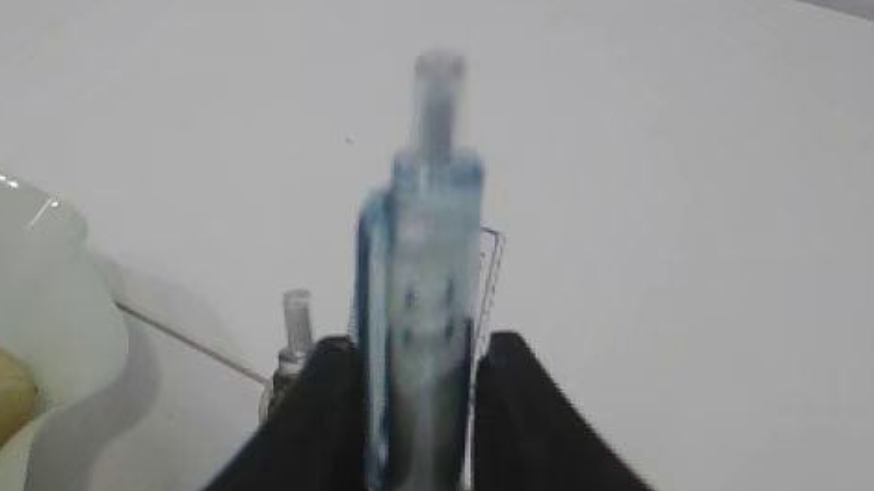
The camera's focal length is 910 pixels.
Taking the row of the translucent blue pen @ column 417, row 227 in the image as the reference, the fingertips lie below it.
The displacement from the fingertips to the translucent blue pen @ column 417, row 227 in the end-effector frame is 0.0 inches to the right, 1.0 inches up and 0.4 inches back.
